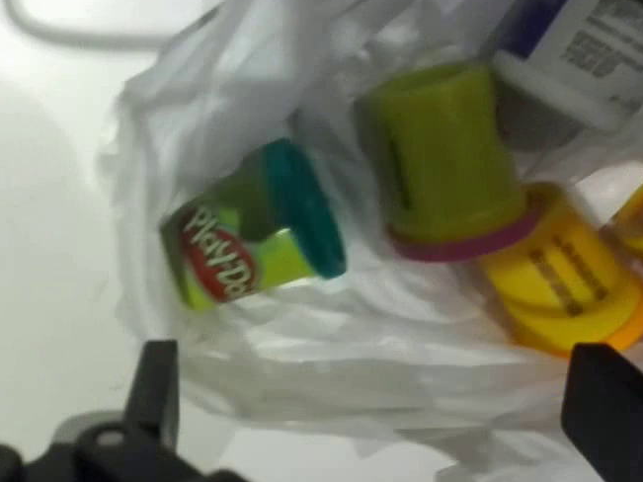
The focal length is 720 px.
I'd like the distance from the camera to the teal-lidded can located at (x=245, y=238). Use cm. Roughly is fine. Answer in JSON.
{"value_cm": 23}

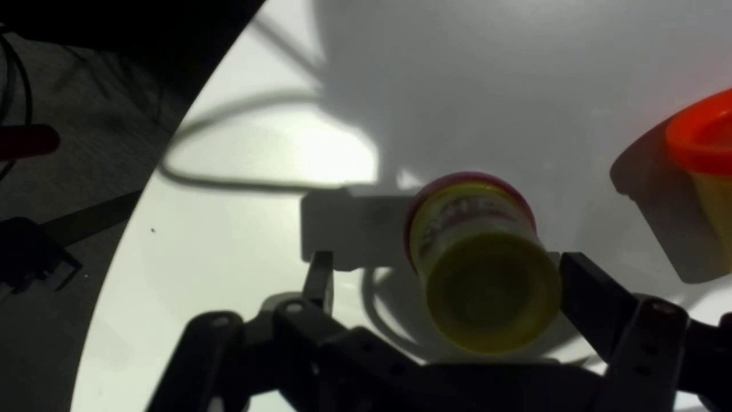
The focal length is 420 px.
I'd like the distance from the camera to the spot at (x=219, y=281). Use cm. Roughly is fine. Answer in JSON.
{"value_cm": 19}

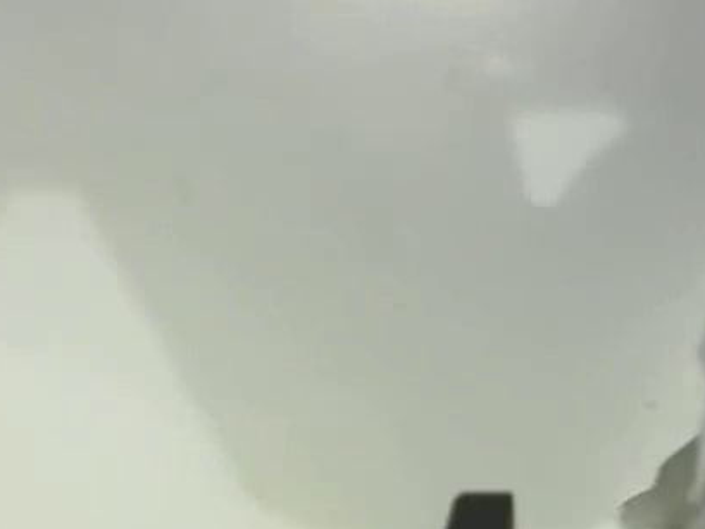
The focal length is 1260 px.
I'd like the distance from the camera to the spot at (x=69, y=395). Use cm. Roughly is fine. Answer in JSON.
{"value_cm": 48}

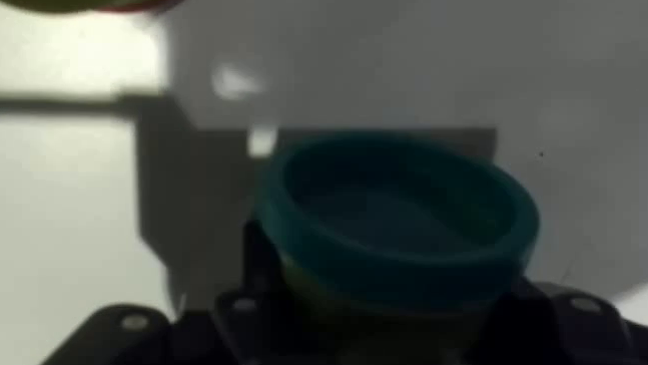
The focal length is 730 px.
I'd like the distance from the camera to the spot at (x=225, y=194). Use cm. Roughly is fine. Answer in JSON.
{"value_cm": 17}

